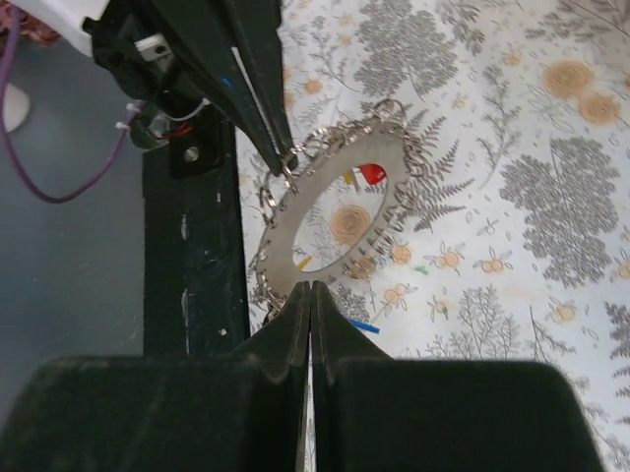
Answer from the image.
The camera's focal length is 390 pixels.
Input: Identify whichever of the surface at column 119, row 310 and the surface at column 77, row 18 lies farther from the camera.
Output: The surface at column 119, row 310 is the farther one.
Input: Identify whichever of the surface at column 121, row 120 and the surface at column 579, row 42 lies farther from the camera.
Output: The surface at column 121, row 120 is the farther one.
Input: Identify whichever of the surface at column 92, row 164 and the surface at column 203, row 198 lies farther from the camera.
Output: The surface at column 92, row 164 is the farther one.
Input: How far does the surface at column 549, row 22 lie from the point of view of this shot?
Output: Its depth is about 37.1 centimetres.
Input: dist the surface at column 549, row 22 to the surface at column 77, row 18?
Output: roughly 43.9 centimetres
